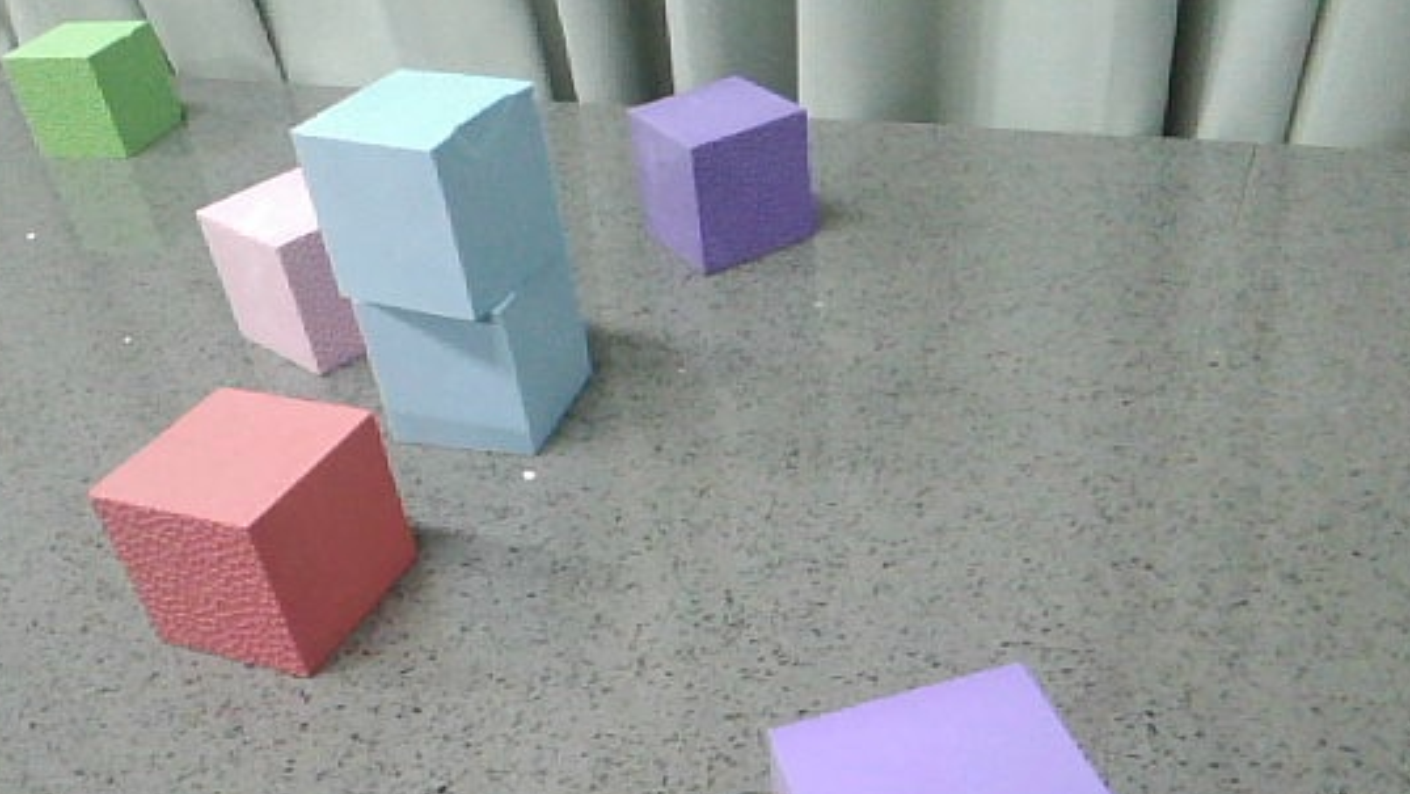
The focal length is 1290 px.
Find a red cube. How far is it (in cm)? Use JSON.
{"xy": [258, 522], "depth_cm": 36.8}
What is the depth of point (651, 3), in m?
0.75
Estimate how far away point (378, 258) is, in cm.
44.4
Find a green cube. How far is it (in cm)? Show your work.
Position in the image: (90, 82)
Opposite edges: (26, 120), (166, 60)
Span in the image = √((166 - 26)² + (120 - 60)²) = 152 px
Real span ≈ 8.8 cm
Depth = focal length × real span / span in the image = 1290 × 8.8 / 152 = 74.7 cm
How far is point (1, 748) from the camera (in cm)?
39.1
